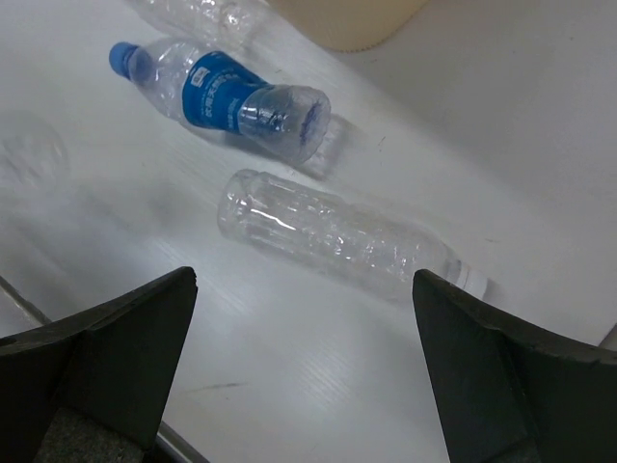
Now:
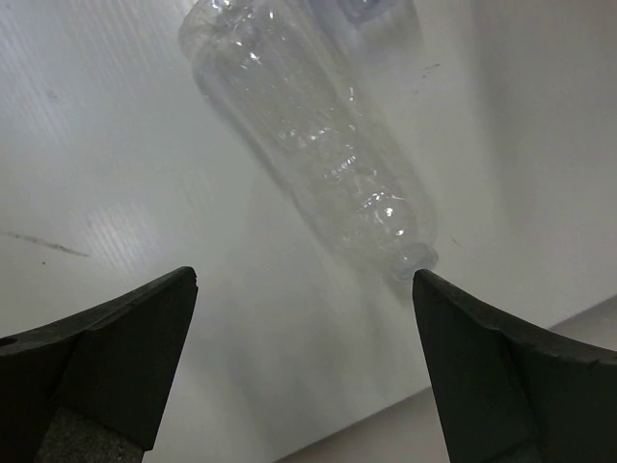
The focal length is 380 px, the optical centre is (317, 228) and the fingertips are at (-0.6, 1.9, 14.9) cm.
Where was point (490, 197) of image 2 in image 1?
[493, 190]
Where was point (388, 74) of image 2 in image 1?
[354, 165]
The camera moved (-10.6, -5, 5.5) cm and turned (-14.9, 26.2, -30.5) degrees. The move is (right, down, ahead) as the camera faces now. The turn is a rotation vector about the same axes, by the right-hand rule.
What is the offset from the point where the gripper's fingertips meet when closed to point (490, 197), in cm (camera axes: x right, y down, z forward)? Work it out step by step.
In image 1: (493, 190)
Lens distortion: small
With the camera's turn undone = (493, 190) rotated by (14.9, -26.2, 30.5) degrees = (338, 144)
Shift in x = 338 - 490 = -152 px
Pixels from centre = 338 - 317 = 21 px
Depth = (focal length * move right - pixels from centre * move ahead) / shift = (380 * (-10.6) - 21 * 5.5) / (-152) = (-4028 - 115.5) / (-152) = -4143.5 / (-152) = 27.3 cm
Right of the camera = (x - centre x) * depth / focal length = (490 - 317) * 27.3 / 380 = 12.4 cm
Down from the camera = (y - centre y) * depth / focal length = (197 - 228) * 27.3 / 380 = -2.2 cm
Offset = (right, down, depth) - fingertips = (12.4, -2.2, 27.3) - (-0.6, 1.9, 14.9) = (13.0, -4.1, 12.4) cm
Would closing now pinch that exact spot? no
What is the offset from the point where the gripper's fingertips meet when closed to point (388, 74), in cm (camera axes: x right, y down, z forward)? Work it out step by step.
In image 1: (354, 165)
Lens distortion: small
With the camera's turn undone = (354, 165) rotated by (14.9, -26.2, 30.5) degrees = (238, 37)
Shift in x = 238 - 388 = -150 px
Pixels from centre = 238 - 317 = -79 px
Depth = (focal length * move right - pixels from centre * move ahead) / shift = (380 * (-10.6) - (-79) * 5.5) / (-150) = (-4028 - (-434.5)) / (-150) = -3593.5 / (-150) = 24.0 cm
Right of the camera = (x - centre x) * depth / focal length = (388 - 317) * 24.0 / 380 = 4.5 cm
Down from the camera = (y - centre y) * depth / focal length = (74 - 228) * 24.0 / 380 = -9.7 cm
Offset = (right, down, depth) - fingertips = (4.5, -9.7, 24.0) - (-0.6, 1.9, 14.9) = (5.1, -11.6, 9.1) cm
Would closing now pinch that exact spot? no
